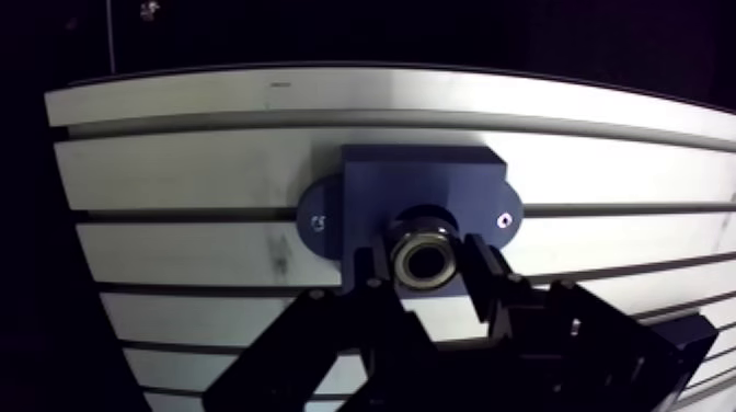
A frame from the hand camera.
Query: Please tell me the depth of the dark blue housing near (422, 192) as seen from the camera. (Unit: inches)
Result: 7.3
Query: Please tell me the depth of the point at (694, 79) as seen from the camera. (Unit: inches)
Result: 7.6
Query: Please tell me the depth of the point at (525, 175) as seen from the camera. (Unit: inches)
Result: 8.4
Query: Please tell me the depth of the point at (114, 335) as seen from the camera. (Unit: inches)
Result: 9.8
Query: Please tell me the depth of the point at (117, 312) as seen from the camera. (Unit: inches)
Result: 9.4
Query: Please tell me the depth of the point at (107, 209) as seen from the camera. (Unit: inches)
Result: 8.1
